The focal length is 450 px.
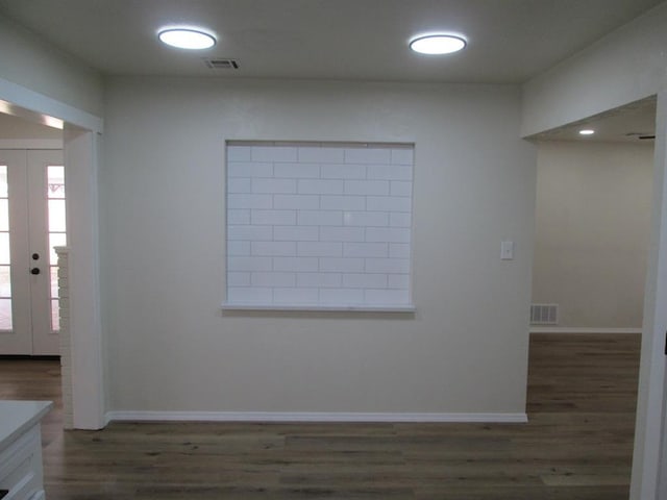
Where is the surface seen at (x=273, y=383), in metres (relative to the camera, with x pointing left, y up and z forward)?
(0.43, -0.96, 3.24)

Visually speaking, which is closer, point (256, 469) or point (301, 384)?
point (256, 469)

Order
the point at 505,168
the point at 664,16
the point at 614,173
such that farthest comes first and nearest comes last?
1. the point at 614,173
2. the point at 505,168
3. the point at 664,16

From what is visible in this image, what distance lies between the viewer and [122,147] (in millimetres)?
3064

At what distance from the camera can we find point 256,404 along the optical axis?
3.25 meters

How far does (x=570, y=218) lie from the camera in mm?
5660

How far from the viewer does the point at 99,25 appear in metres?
2.16

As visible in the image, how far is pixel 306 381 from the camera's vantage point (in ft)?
10.6

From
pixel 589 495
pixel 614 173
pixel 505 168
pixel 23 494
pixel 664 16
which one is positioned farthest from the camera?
pixel 614 173

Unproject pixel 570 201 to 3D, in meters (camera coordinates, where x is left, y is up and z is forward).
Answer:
(-2.96, 0.61, 5.64)

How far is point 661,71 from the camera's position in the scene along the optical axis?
182 centimetres

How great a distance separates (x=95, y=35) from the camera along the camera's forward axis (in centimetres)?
230

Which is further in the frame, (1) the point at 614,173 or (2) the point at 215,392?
(1) the point at 614,173

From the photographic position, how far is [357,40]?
7.54ft

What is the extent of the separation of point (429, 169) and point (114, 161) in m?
2.16

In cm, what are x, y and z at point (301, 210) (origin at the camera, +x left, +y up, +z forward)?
(23, 28, 321)

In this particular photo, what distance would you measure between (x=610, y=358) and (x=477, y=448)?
2746mm

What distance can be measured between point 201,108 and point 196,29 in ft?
2.98

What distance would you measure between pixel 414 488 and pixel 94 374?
2184 mm

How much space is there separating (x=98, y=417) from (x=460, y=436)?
247cm

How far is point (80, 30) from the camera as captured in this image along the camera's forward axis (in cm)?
222

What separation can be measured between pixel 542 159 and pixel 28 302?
5957 mm
